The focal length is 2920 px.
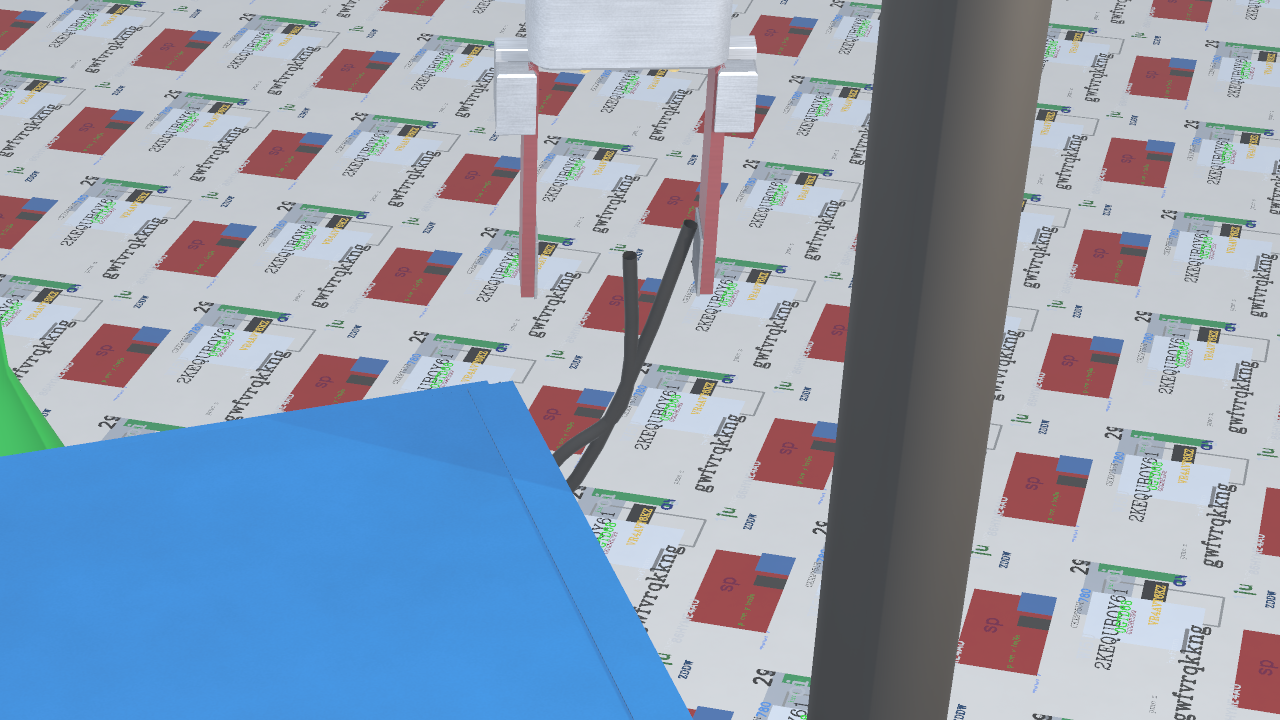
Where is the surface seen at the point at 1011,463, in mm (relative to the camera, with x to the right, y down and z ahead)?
(417, 116, 3272)

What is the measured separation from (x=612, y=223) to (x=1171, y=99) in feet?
2.842

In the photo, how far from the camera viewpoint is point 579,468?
4.151ft

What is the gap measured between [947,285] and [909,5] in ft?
0.285

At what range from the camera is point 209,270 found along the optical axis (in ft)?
12.017

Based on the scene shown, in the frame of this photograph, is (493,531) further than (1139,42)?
No

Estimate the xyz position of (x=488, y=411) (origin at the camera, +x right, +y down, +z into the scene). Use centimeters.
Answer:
(-5.0, 1.7, 95.4)

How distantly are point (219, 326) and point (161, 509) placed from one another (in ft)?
8.731

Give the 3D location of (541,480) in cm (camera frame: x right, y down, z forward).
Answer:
(-3.1, 3.8, 91.8)

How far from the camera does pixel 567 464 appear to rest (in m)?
3.270

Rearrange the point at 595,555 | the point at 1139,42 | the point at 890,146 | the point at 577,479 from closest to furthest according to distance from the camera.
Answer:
the point at 890,146
the point at 595,555
the point at 577,479
the point at 1139,42

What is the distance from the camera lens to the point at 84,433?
10.918 feet

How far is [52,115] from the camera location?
4.051 m

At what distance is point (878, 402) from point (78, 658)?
24.2cm

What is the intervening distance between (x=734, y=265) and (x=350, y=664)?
9.359ft

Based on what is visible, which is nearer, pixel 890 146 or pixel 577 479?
pixel 890 146

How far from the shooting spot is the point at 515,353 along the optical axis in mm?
3484

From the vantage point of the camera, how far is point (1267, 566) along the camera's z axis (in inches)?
121.88

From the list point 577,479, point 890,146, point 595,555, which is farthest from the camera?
point 577,479

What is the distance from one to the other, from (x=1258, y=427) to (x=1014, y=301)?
1.263 ft

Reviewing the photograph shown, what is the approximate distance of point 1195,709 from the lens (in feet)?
9.451

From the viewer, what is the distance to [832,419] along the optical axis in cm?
335.3

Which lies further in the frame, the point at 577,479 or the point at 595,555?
the point at 577,479
